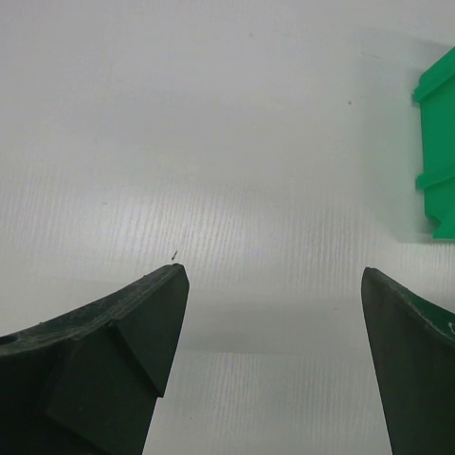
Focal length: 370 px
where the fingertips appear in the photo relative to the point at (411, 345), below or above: Above
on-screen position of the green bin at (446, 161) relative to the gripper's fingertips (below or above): Above
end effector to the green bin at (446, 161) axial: 16.6 cm
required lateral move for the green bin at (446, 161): Right
